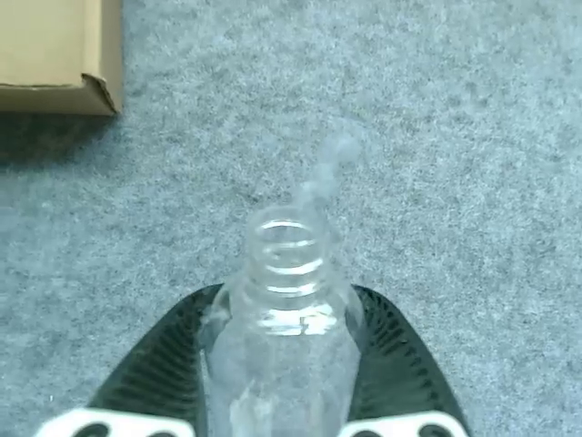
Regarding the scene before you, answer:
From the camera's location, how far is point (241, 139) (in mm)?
184

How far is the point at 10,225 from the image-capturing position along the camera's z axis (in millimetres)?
164

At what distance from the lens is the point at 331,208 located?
0.626ft

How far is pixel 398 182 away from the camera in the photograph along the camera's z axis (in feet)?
0.650

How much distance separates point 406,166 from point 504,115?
2.40 inches

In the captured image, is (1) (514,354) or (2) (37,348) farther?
(1) (514,354)

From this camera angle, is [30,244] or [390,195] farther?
[390,195]

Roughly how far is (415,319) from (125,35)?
0.183m

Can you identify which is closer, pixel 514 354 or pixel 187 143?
pixel 187 143

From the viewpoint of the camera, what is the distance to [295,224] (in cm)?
18.5

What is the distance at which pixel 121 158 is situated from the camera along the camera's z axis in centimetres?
17.3

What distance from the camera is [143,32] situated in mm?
178

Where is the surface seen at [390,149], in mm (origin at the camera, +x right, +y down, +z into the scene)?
(43, -34, 198)

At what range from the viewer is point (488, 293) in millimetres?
205

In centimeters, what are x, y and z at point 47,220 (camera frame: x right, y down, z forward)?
(-10.3, 0.1, 16.7)

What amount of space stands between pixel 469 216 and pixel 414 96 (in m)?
0.065

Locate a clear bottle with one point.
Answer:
[286, 356]

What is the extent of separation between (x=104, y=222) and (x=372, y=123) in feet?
0.420
